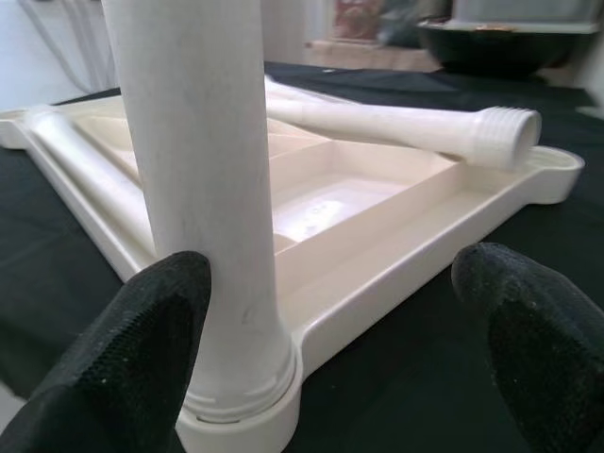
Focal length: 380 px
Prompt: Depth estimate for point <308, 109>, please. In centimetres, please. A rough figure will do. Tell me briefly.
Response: The depth of point <308, 109> is 39cm.

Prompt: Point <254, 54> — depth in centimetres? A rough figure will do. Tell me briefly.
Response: Point <254, 54> lies at roughly 9cm from the camera.

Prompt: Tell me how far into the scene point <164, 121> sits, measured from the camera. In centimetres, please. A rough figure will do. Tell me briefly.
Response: From the viewpoint of this photo, point <164, 121> is 8cm away.

